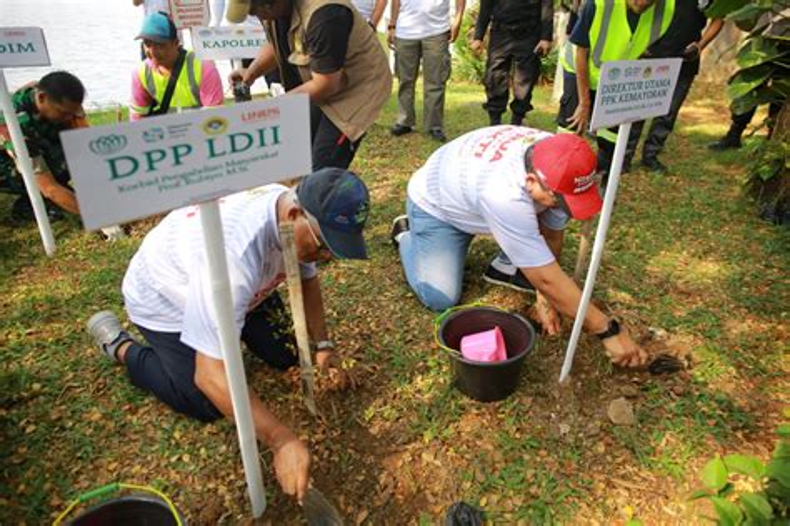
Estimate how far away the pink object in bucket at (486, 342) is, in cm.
231.8
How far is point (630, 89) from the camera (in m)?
1.83
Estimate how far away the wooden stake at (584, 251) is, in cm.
239.4
